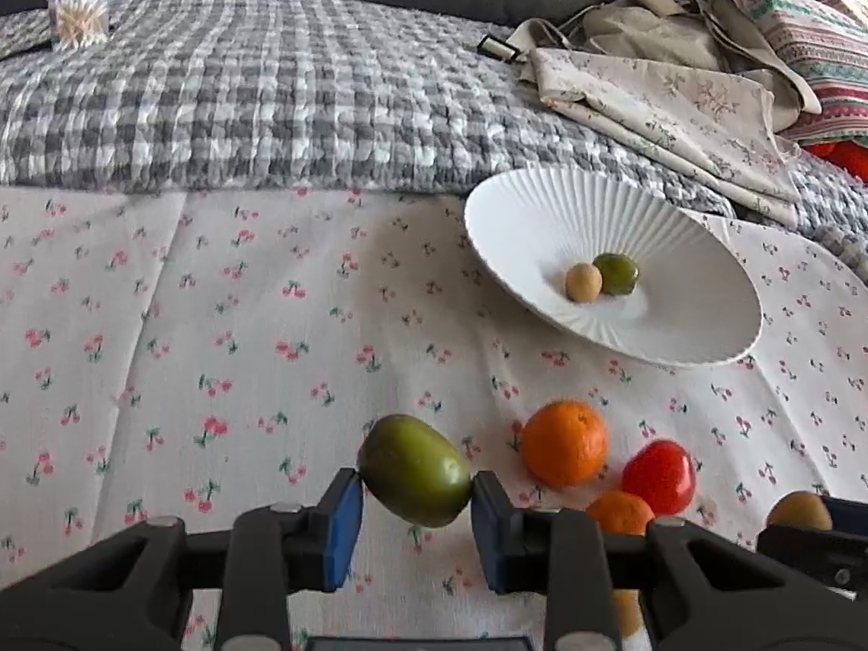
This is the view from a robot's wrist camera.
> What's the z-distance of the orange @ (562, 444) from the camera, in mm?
252 millimeters
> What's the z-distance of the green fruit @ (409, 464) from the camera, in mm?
145 millimeters
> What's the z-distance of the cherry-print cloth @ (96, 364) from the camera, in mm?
273 millimeters
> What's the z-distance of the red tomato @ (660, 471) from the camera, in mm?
253 millimeters
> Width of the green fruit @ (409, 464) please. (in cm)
3.2 centimeters
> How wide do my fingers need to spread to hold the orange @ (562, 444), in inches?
1.7 inches
